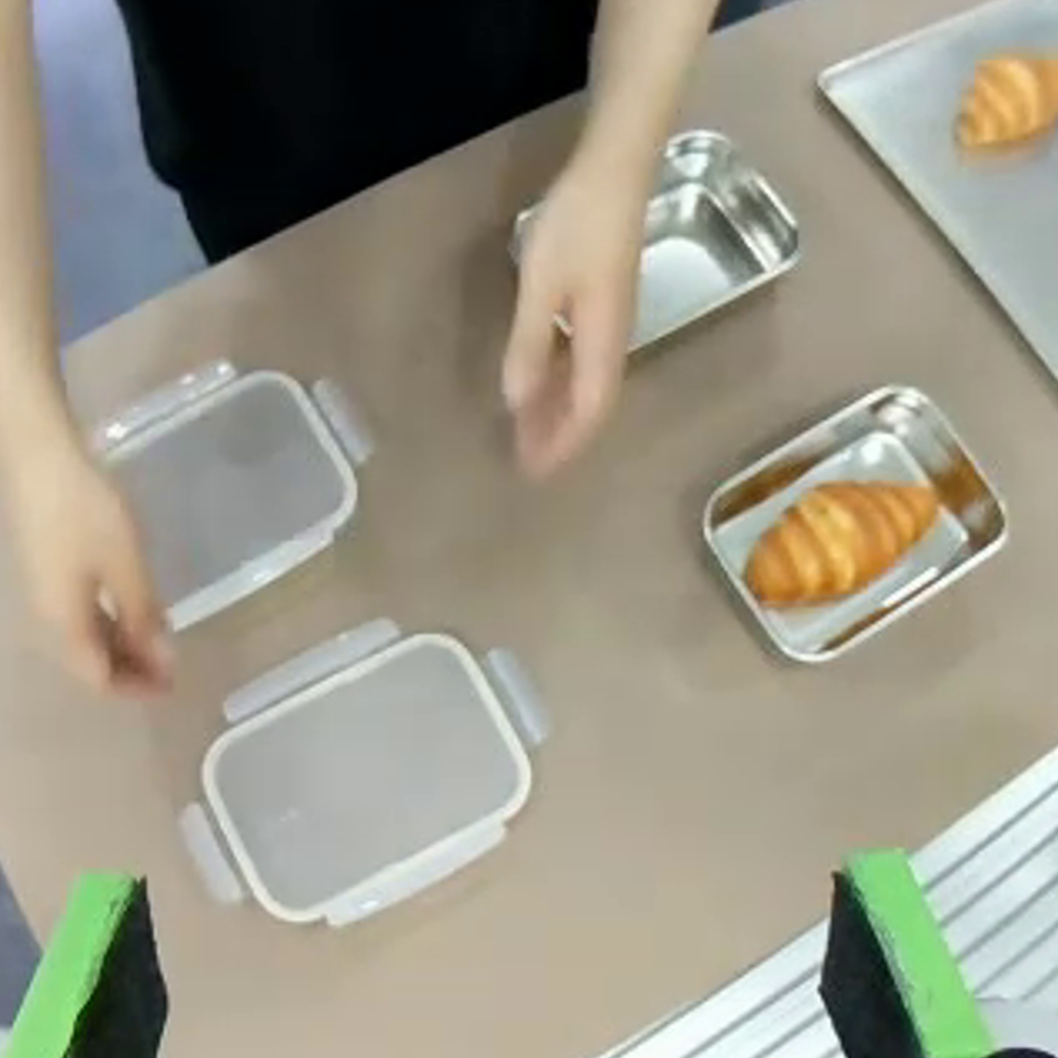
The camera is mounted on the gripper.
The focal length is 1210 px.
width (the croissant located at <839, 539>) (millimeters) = 71
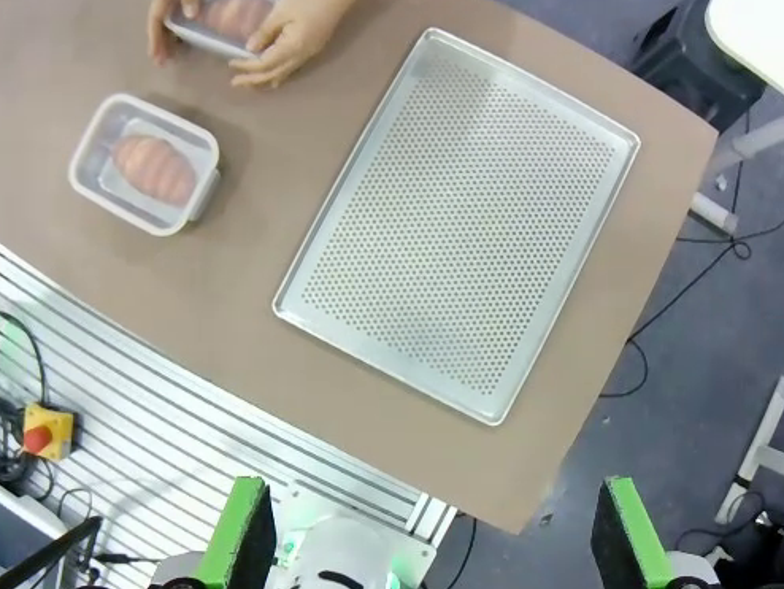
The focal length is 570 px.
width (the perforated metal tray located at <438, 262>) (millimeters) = 309
